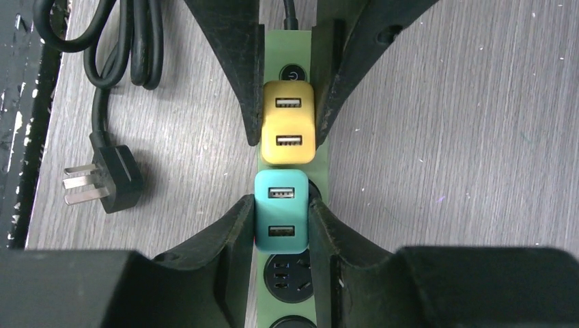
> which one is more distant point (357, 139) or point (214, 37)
point (357, 139)
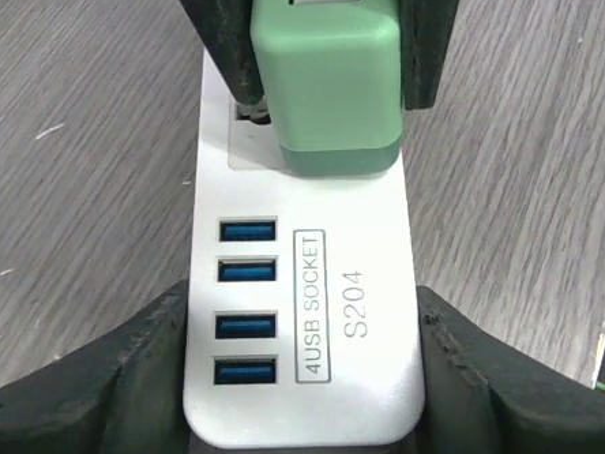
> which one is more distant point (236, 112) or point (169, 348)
point (236, 112)
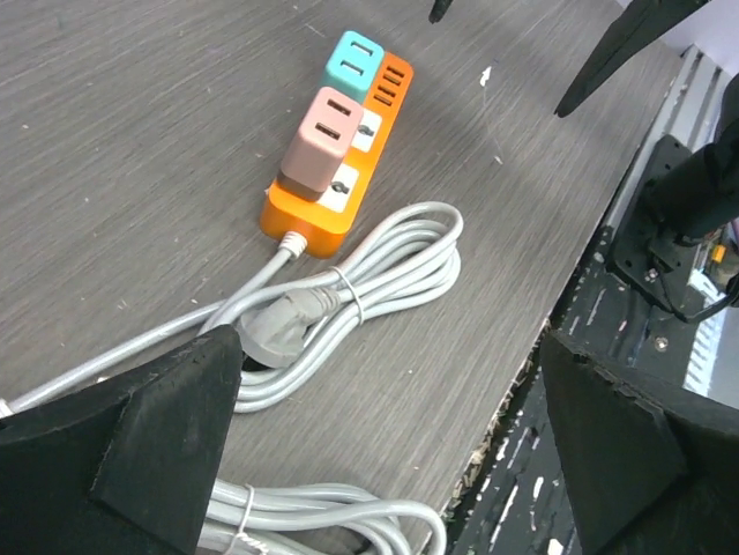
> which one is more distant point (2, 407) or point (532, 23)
point (532, 23)
